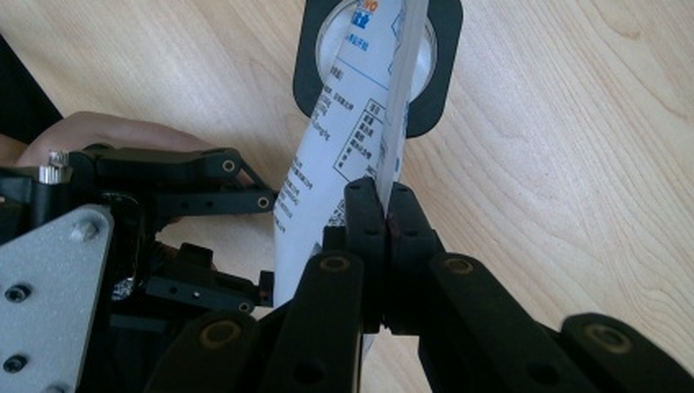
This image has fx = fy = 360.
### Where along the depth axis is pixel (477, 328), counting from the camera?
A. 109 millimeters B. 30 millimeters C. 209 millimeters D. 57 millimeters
D

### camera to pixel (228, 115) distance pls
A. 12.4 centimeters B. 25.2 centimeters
B

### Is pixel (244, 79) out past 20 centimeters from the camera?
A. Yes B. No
A

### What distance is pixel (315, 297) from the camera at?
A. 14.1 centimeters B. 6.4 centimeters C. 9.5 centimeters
B

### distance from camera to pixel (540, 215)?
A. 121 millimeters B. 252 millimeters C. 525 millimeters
B

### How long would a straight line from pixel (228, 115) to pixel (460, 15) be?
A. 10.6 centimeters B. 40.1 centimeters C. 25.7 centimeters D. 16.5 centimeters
D

